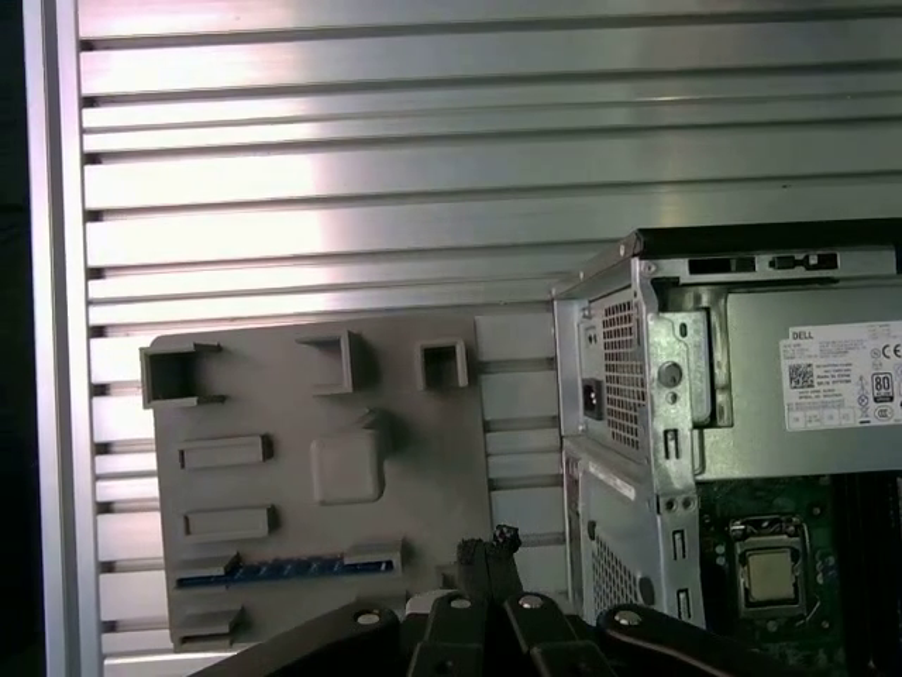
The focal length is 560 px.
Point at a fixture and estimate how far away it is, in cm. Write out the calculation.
Pixel: (326, 409)
Edge pixels: (159, 500), (485, 462)
Apparent size = √((485 - 159)² + (500 - 462)²) = 328 px
Real size ≈ 21.8 cm
Distance = focal length · real size / apparent size = 560 · 21.8 / 328 = 37.2 cm
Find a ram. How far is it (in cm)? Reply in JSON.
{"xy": [282, 567], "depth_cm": 35.5}
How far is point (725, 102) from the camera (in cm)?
39.1
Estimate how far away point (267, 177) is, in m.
0.382
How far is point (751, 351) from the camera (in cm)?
22.6
